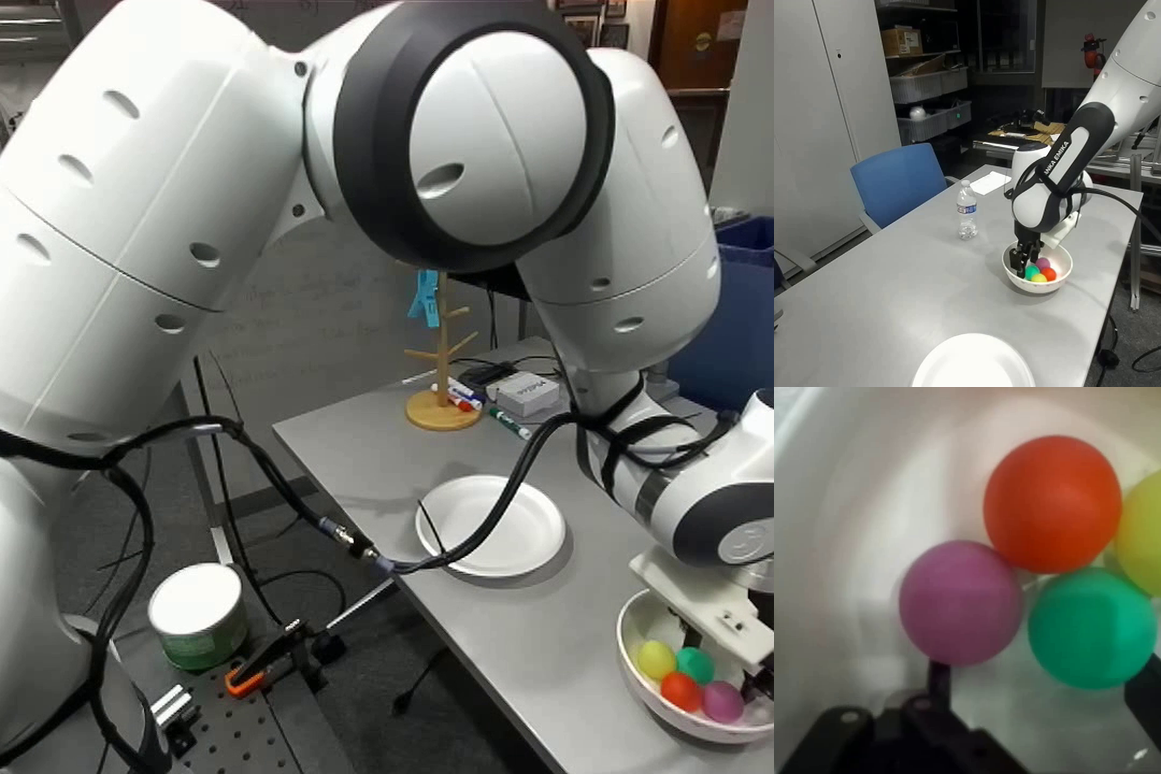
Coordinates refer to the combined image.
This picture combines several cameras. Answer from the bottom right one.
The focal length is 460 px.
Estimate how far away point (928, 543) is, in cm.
15.6
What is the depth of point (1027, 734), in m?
0.18
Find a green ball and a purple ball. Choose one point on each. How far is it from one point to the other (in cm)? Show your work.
Green ball: pixel (1092, 627), depth ~ 13.2 cm
Purple ball: pixel (961, 603), depth ~ 13.3 cm
Gap in the image plane ~ 3.8 cm
Depth gap = 13.3 - 13.2 = 0.1 cm
Distance = sqrt(gap in the image plane**2 + depth gap**2) = sqrt(3.8**2 + 0.1**2) = 3.8 cm
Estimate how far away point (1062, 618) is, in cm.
13.5
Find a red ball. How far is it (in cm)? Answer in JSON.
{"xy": [1053, 504], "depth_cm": 11.7}
